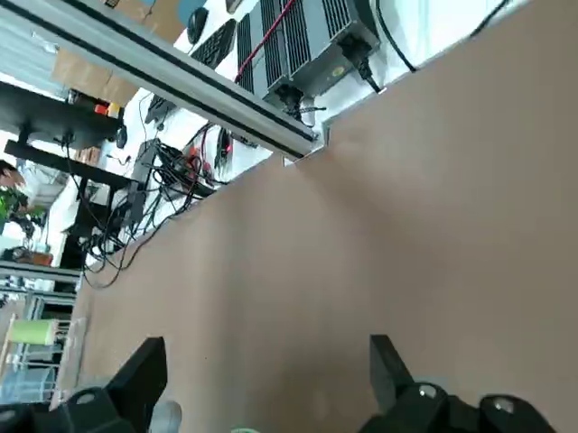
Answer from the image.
Q1. Which is farther from the spot the photo was taken from, pixel (121, 356) or the thin rack at pixel (62, 360)?
A1. The thin rack at pixel (62, 360)

Q2. How far from the camera would you say pixel (134, 184) is (m)?
A2. About 1.003 m

Q3. What is the distance between the camera and the pale green cup at pixel (32, 332) (m)?
A3. About 0.995 m

